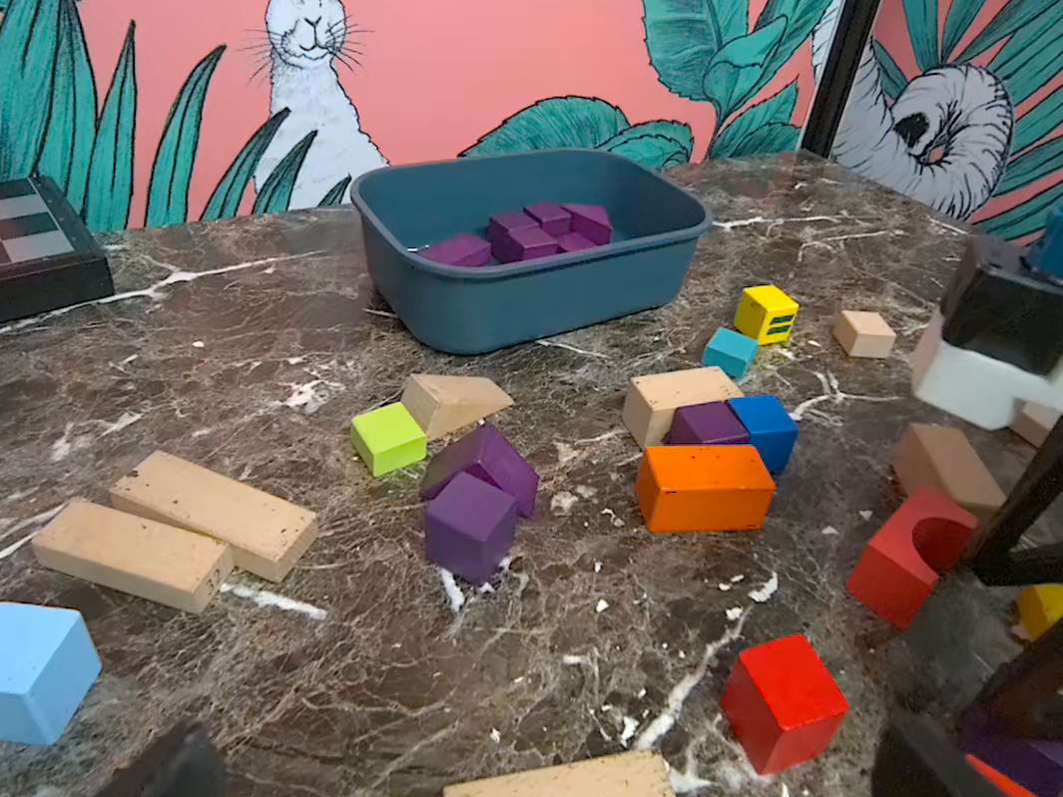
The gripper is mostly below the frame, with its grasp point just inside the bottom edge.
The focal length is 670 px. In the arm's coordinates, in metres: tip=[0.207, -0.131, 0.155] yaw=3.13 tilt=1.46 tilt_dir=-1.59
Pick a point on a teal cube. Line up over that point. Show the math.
Teal cube: pixel (729, 350)
Going straight down, the gripper lands: below the image
Gap right in the image ≈ 0.135 m
Gap up in the image ≈ 0.324 m
Image right, in the arm's axes = (cos(yaw), sin(yaw)) = (cos(3.13), sin(3.13)) = (-1.000, 0.012)
Image up, in the arm's axes = (-sin(yaw), cos(yaw)) = (-0.012, -1.000)
Move = gap right · image right + gap up · image up = 0.135 · (-1.000, 0.012) + 0.324 · (-0.012, -1.000) = (-0.139, -0.322) m
Target = tip + move = (0.207, -0.131) + (-0.139, -0.322) = (0.068, -0.453) m
Distance to move = √((-0.139)² + (-0.322)²) = 0.351 m
Lined up to begin with (within 0.02 m)? 0.351 ≥ 0.02, so no
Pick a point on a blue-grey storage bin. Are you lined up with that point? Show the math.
Blue-grey storage bin: pixel (489, 308)
Going straight down, the gripper lands: below the image
Gap right in the image ≈ -0.022 m
Gap up in the image ≈ 0.309 m
Image right, in the arm's axes = (cos(yaw), sin(yaw)) = (cos(3.13), sin(3.13)) = (-1.000, 0.012)
Image up, in the arm's axes = (-sin(yaw), cos(yaw)) = (-0.012, -1.000)
Move = gap right · image right + gap up · image up = -0.022 · (-1.000, 0.012) + 0.309 · (-0.012, -1.000) = (0.018, -0.309) m
Target = tip + move = (0.207, -0.131) + (0.018, -0.309) = (0.225, -0.440) m
Distance to move = √(0.018² + (-0.309)²) = 0.310 m
Lined up (within 0.02 m)? 0.310 ≥ 0.02, so no
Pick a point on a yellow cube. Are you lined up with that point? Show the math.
Yellow cube: pixel (769, 308)
Going straight down, the gripper lands: below the image
Gap right in the image ≈ 0.168 m
Gap up in the image ≈ 0.357 m
Image right, in the arm's axes = (cos(yaw), sin(yaw)) = (cos(3.13), sin(3.13)) = (-1.000, 0.012)
Image up, in the arm's axes = (-sin(yaw), cos(yaw)) = (-0.012, -1.000)
Move = gap right · image right + gap up · image up = 0.168 · (-1.000, 0.012) + 0.357 · (-0.012, -1.000) = (-0.172, -0.355) m
Target = tip + move = (0.207, -0.131) + (-0.172, -0.355) = (0.035, -0.486) m
Distance to move = √((-0.172)² + (-0.355)²) = 0.394 m
Lined up (within 0.02 m)? 0.394 ≥ 0.02, so no
